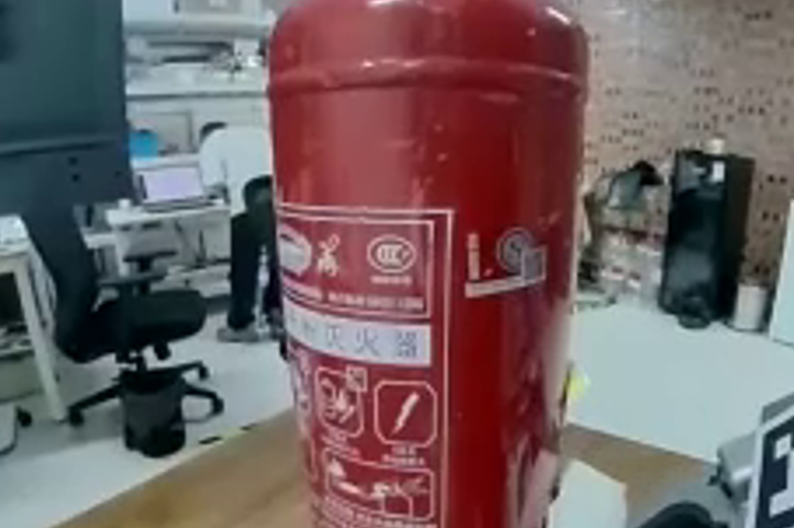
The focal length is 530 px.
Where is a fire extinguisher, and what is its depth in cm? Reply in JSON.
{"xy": [428, 85], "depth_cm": 15.0}
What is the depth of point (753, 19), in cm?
277.9
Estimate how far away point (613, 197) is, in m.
3.565
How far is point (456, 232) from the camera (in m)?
0.165
